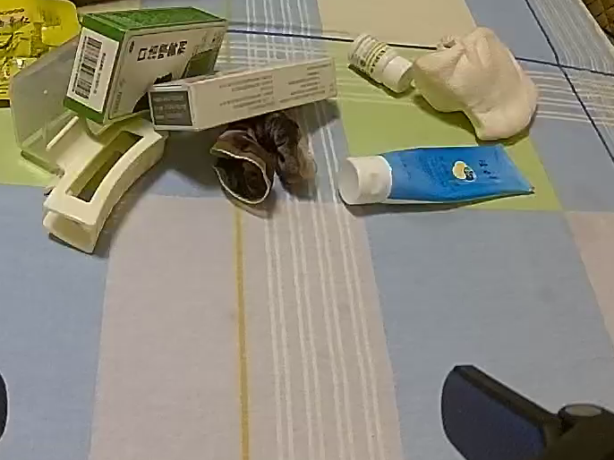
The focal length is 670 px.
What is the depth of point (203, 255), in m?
0.371
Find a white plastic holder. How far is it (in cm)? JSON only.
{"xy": [100, 179], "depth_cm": 37.3}
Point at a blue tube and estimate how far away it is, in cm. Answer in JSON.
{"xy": [440, 176], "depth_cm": 41.1}
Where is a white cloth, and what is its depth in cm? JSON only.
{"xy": [481, 80], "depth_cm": 44.1}
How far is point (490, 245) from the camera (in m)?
0.397
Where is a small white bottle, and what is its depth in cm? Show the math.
Pixel: (382, 60)
Opposite edges: (352, 46), (413, 82)
Span in pixels = √((413 − 352)² + (82 − 46)²) = 71 px
Actual span ≈ 5.3 cm
Distance = focal length × actual span ÷ span in pixels = 670 × 5.3 ÷ 71 = 50.0 cm
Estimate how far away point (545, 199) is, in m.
0.428
